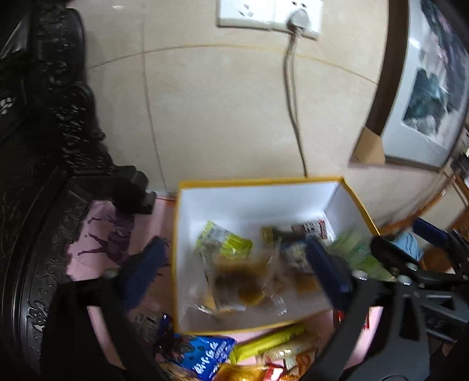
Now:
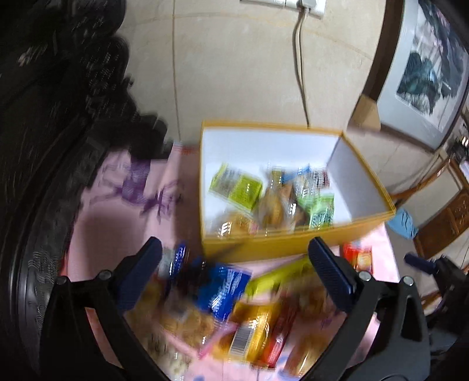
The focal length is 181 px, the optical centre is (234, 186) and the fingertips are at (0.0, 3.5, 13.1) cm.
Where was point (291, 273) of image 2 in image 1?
[278, 341]
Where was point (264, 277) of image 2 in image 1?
[249, 345]
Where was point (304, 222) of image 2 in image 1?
[295, 291]
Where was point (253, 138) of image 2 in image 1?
[238, 196]
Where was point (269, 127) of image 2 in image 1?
[257, 182]
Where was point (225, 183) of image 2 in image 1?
[211, 243]
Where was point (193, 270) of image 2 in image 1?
[175, 340]
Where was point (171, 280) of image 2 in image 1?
[156, 346]
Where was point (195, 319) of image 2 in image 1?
[180, 379]
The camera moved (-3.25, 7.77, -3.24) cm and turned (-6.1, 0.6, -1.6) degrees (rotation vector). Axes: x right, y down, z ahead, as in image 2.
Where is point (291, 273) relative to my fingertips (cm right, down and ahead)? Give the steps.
In image 1: (278, 341)
Lens distortion: too large to triangulate
Depth by eye ≈ 25.2 cm
Right of the camera ≈ 9.2 cm
Down from the camera ≈ 13.7 cm
From the fingertips = (right, down, depth) - fingertips = (9.2, 13.7, 25.2) - (0.0, 3.5, 13.1) = (9.2, 10.2, 12.1) cm
Would closing now pinch that exact spot? no
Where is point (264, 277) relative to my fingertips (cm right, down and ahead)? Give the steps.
In image 1: (249, 345)
Lens distortion: too large to triangulate
Depth by eye ≈ 24.8 cm
Right of the camera ≈ 4.6 cm
Down from the camera ≈ 13.9 cm
From the fingertips = (right, down, depth) - fingertips = (4.6, 13.9, 24.8) - (0.0, 3.5, 13.1) = (4.6, 10.4, 11.7) cm
Would closing now pinch that exact spot? no
